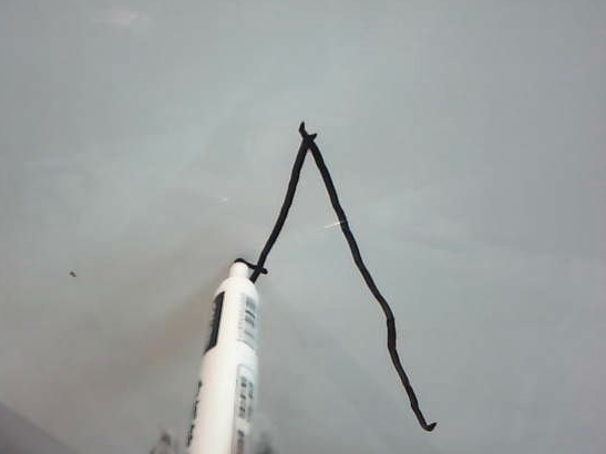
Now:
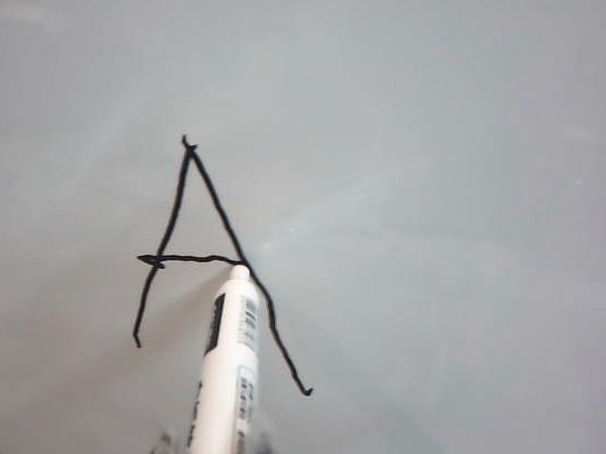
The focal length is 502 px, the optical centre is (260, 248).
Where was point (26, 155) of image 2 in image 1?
[124, 146]
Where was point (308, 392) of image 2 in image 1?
[430, 427]
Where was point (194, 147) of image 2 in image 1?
[313, 137]
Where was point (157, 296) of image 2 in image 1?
hidden
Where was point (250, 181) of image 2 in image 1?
[380, 173]
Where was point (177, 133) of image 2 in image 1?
[293, 121]
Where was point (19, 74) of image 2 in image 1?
[123, 57]
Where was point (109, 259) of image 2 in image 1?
[204, 261]
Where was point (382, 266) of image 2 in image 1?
[547, 280]
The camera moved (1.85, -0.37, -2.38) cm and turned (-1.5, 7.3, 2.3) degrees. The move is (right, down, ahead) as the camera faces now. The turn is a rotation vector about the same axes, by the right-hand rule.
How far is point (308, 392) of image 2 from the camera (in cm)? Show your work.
Match in image 1: (430, 427)
Lens distortion: small
Corrected for the turn = (430, 427) rotated by (1.5, -7.3, -2.3) degrees = (367, 401)
Shift in x = 367 − 308 = 59 px
Pixels from centre = 367 − 260 = 107 px
Depth = (focal length × move right − pixels from centre × move ahead) ÷ shift = (502 × 1.85 − 107 × (-2.38)) ÷ 59 = (928.7 − (-254.66)) ÷ 59 = 1183.36 ÷ 59 = 20.1 cm
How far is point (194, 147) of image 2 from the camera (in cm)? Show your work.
Match in image 1: (313, 137)
Lens distortion: small
Corrected for the turn = (313, 137) rotated by (1.5, -7.3, -2.3) degrees = (244, 123)
Shift in x = 244 − 194 = 50 px
Pixels from centre = 244 − 260 = -16 px
Depth = (focal length × move right − pixels from centre × move ahead) ÷ shift = (502 × 1.85 − (-16) × (-2.38)) ÷ 50 = (928.7 − 38.08) ÷ 50 = 890.62 ÷ 50 = 17.8 cm
